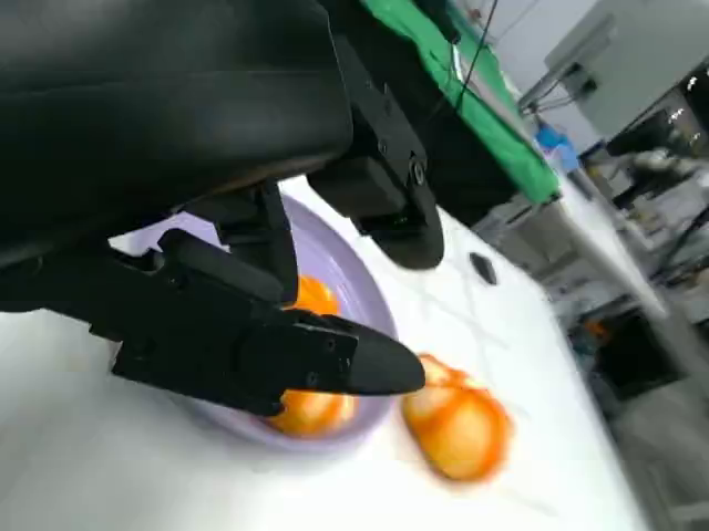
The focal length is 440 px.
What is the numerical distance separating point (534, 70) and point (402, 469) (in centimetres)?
190.3

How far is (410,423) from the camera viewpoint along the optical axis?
12.65 inches

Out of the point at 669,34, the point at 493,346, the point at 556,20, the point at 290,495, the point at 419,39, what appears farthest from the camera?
the point at 556,20

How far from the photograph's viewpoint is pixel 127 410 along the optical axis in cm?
20.7

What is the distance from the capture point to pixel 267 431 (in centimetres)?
22.4

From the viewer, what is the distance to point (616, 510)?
18.50 inches

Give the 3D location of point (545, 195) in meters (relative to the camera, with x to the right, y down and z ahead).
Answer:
(0.357, -0.140, 0.840)

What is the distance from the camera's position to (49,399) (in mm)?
188

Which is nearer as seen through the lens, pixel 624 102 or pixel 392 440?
pixel 392 440

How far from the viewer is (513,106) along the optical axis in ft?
3.541

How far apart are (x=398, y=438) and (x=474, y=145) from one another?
649 millimetres

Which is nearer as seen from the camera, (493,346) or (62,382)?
(62,382)

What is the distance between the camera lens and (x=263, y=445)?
0.242 metres

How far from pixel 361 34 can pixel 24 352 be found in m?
0.750

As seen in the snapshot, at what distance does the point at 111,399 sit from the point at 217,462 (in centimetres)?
6.0

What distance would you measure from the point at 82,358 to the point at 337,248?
0.680 feet

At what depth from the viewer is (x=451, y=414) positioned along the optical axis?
1.014ft

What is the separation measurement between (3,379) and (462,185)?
31.66 inches

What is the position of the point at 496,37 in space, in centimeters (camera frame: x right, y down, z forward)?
(54.8, -92.9, 173.7)

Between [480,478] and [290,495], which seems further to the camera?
[480,478]

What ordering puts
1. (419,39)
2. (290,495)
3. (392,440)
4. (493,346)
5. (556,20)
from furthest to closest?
(556,20), (419,39), (493,346), (392,440), (290,495)

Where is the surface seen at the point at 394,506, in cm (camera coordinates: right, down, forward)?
(2.2, 15.3, 27.6)

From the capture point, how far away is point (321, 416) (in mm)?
247
